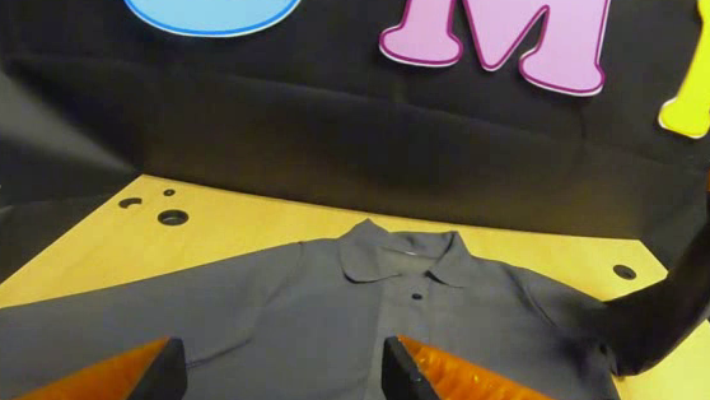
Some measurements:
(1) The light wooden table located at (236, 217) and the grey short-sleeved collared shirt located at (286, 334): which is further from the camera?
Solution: The light wooden table.
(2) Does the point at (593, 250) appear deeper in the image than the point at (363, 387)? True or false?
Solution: True.
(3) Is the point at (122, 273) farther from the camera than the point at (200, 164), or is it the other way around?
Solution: The point at (200, 164).
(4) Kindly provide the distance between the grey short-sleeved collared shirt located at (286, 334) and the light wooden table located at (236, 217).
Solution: Roughly 0.314 m.
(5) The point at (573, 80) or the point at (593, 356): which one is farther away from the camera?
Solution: The point at (573, 80).
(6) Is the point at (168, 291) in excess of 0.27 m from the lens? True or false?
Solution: True.
